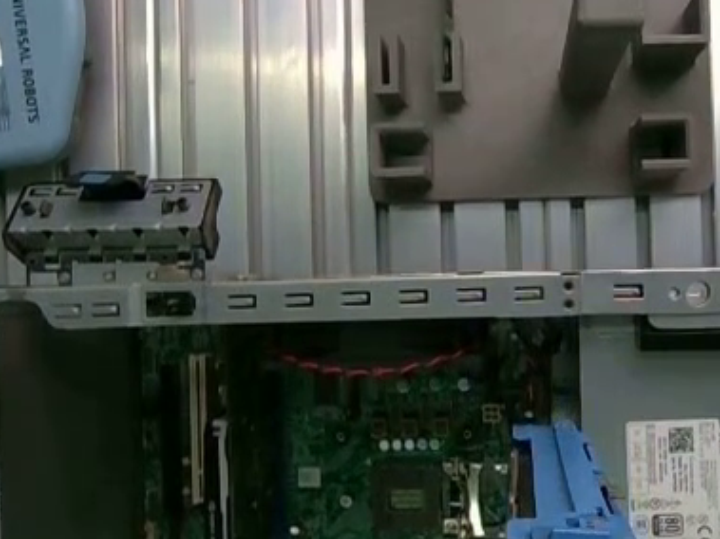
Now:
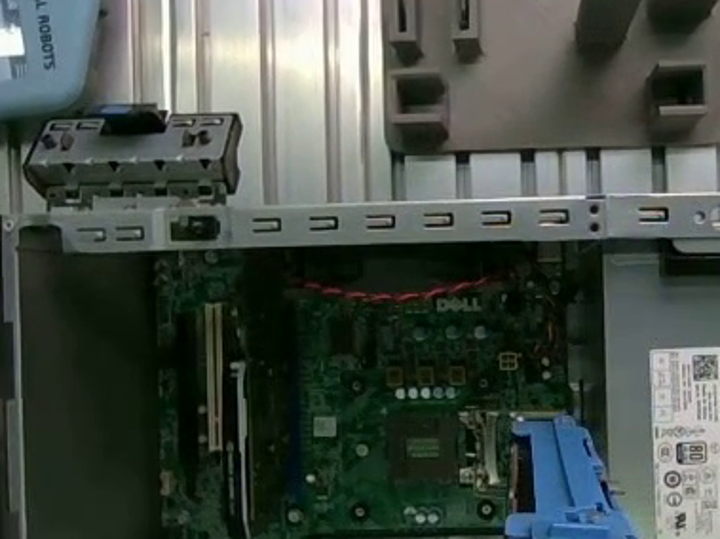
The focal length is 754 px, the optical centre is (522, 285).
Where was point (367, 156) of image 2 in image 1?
[352, 204]
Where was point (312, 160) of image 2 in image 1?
[297, 206]
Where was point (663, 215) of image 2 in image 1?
[638, 291]
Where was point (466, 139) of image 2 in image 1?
[450, 190]
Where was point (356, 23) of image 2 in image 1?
[340, 70]
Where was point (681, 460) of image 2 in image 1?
[657, 532]
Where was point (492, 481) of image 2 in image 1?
[477, 532]
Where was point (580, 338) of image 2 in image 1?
[565, 388]
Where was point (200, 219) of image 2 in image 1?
[176, 295]
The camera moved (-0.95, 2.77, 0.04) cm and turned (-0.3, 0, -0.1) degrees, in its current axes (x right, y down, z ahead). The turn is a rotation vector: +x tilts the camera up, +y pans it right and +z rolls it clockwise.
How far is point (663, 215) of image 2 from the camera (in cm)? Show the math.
Same point in image 1: (638, 291)
Lens distortion: small
With the camera's turn undone = (638, 291) rotated by (0.3, 0, 0.1) degrees = (638, 287)
Parallax in y = 287 - 215 = 72 px
Pixels from centre = 287 - 285 = 2 px
Depth = (focal length · move down - pixels from centre · move ahead) / parallax = (754 · 2.77 - 2 · 0.04) / 72 = (2088.58 - 0.08) / 72 = 2088.5 / 72 = 29.0 cm
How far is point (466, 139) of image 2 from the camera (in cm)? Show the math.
Same point in image 1: (450, 190)
Lens distortion: small
With the camera's turn undone = (450, 190) rotated by (0.3, 0, 0.1) degrees = (450, 186)
Parallax in y = 186 - 139 = 47 px
Pixels from centre = 186 - 285 = -99 px
Depth = (focal length · move down - pixels from centre · move ahead) / parallax = (754 · 2.77 - (-99) · 0.04) / 47 = (2088.58 - (-3.96)) / 47 = 2092.54 / 47 = 44.5 cm
